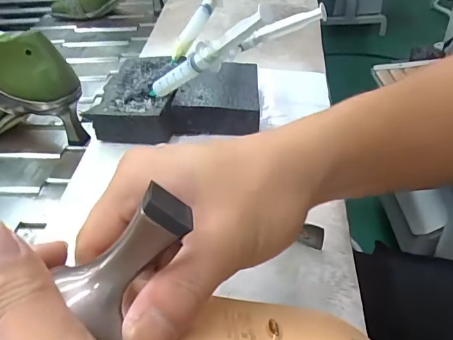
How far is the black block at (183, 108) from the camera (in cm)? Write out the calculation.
Opposite edges: (82, 114), (259, 105)
True size ≈ 19.0 cm
Size in pixels = √((259 − 82)² + (114 − 105)²) = 177 px
Focal length ≈ 420 px
Depth = focal length × true size / size in pixels = 420 × 19.0 / 177 = 45.1 cm
